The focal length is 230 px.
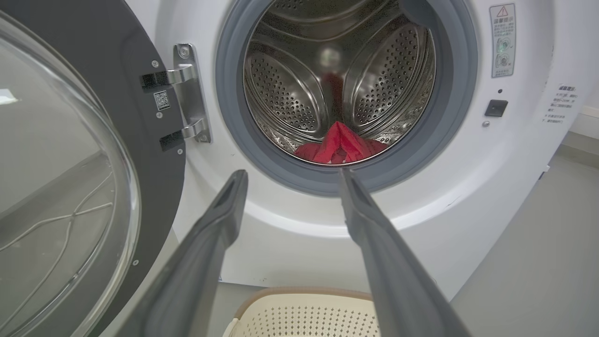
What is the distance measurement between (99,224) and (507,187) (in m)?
0.543

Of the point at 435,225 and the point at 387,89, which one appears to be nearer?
the point at 435,225

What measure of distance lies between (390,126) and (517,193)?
0.387 metres

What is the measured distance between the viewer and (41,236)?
0.214 meters

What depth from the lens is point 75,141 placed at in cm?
20.5

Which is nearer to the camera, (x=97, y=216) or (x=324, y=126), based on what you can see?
(x=97, y=216)

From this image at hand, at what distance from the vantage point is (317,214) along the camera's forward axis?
430 mm

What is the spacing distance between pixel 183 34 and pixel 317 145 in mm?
346

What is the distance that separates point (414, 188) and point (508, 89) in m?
0.182

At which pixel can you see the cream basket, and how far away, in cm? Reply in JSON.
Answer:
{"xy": [304, 316], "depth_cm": 45.6}

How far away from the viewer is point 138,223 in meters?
0.201

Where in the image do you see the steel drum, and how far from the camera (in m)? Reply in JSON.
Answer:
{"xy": [285, 89], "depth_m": 0.699}

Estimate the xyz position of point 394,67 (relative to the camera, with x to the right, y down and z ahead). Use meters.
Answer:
(0.269, -0.266, 0.643)

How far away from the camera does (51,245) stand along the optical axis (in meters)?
0.222

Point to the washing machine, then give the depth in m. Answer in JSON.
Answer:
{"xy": [514, 187], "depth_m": 0.335}

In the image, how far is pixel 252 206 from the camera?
1.408 feet

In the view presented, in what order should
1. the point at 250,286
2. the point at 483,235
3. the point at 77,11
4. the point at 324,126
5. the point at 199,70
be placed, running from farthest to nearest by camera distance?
the point at 324,126, the point at 250,286, the point at 483,235, the point at 199,70, the point at 77,11

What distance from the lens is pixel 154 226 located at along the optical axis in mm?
305

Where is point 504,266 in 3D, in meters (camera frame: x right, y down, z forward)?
(0.580, 0.291, 0.628)

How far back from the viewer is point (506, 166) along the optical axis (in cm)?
31.9
